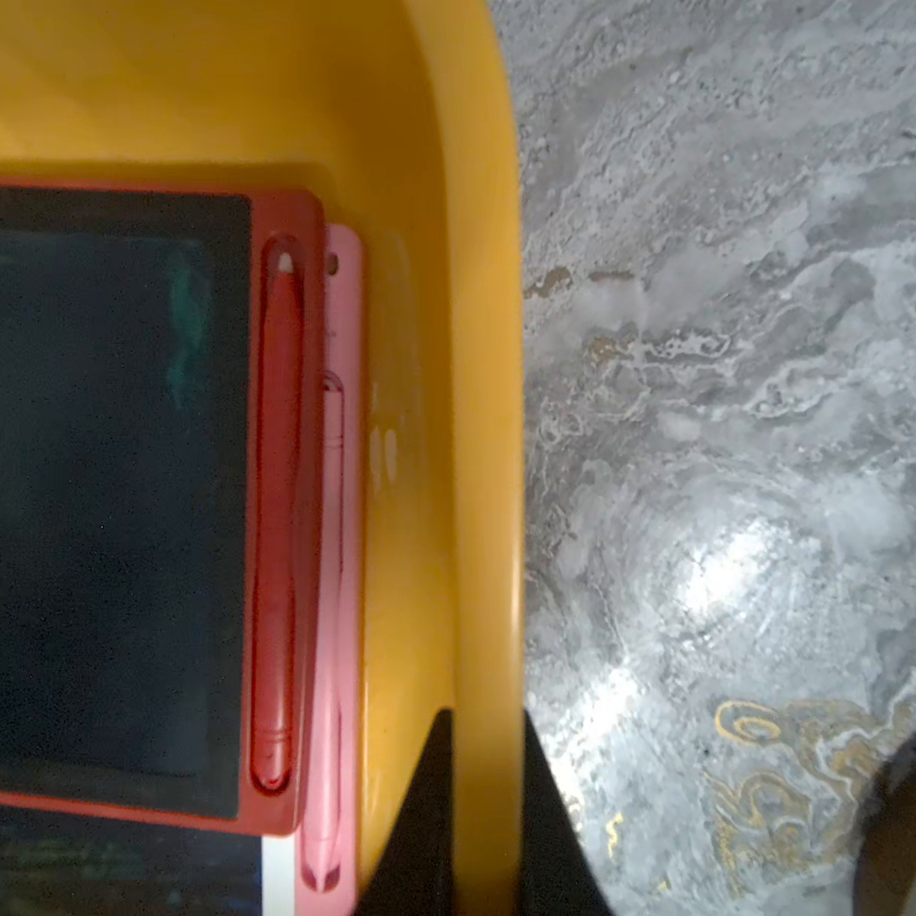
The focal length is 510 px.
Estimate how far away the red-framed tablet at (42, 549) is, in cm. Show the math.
Physical span ~ 14.3 cm
Opposite edges: (37, 807), (51, 181)
Span in pixels = sqrt((51 - 37)**2 + (807 - 181)**2) = 626 px
Depth = focal length * physical span / span in pixels = 510 * 14.3 / 626 = 11.7 cm
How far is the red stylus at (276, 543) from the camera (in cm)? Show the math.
Physical span ~ 12.1 cm
Opposite edges: (271, 791), (283, 252)
Span in pixels = sqrt((283 - 271)**2 + (791 - 252)**2) = 539 px
Depth = focal length * physical span / span in pixels = 510 * 12.1 / 539 = 11.4 cm
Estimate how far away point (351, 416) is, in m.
0.122
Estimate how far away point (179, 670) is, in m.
0.128
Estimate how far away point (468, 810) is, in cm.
6.1
